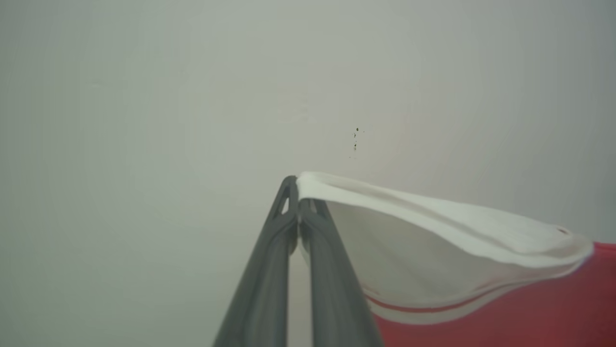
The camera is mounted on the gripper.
1. Next, the distance between the spot at pixel (352, 71) and the spot at pixel (193, 41). Answer in mm. No need to be exact.
The real-world distance between the spot at pixel (352, 71) and the spot at pixel (193, 41) is approximately 263 millimetres.
2. how far apart the spot at pixel (175, 164) and the spot at pixel (50, 218)
Answer in mm. No need to be exact.
The distance from the spot at pixel (175, 164) to the spot at pixel (50, 218) is 213 millimetres.
3. What's the range from the camera to the spot at pixel (50, 218)? Answer in mm. No need to be exact.
The camera sees the spot at pixel (50, 218) at a depth of 347 millimetres.
4. What's the as-the-crow-flies distance from the spot at pixel (275, 115) to the spot at pixel (161, 140)? Answer in mm. No need to be exact.
The Euclidean distance from the spot at pixel (275, 115) to the spot at pixel (161, 140) measures 181 millimetres.
5. Report the depth value at the spot at pixel (175, 164). Answer in mm. No need to be exact.
The z-distance from the camera to the spot at pixel (175, 164) is 363 millimetres.
